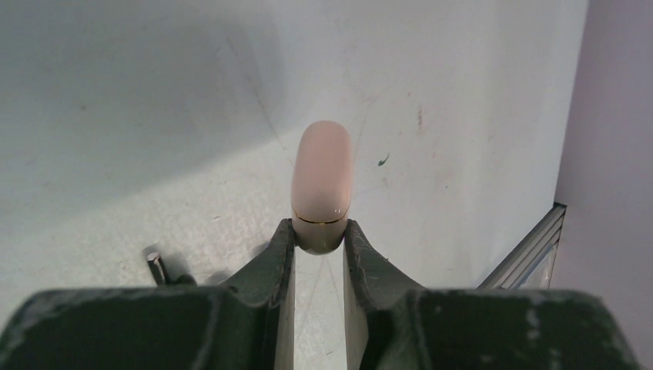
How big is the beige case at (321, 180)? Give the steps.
True span ≈ 5.4 cm
Edges: (316, 254), (326, 120)
Span in the image = √((326 − 316)² + (254 − 120)²) = 134 px
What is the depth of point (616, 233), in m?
0.53
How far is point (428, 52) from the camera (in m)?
0.24
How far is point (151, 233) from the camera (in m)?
0.15
